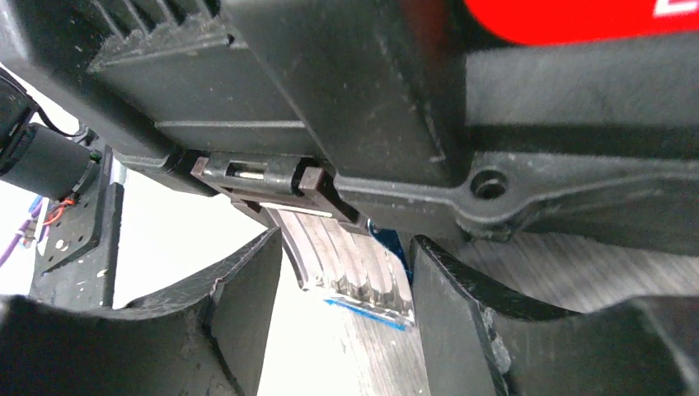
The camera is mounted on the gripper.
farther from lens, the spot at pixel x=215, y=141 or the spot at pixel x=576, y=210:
spot at pixel x=215, y=141
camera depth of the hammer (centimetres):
not in the image
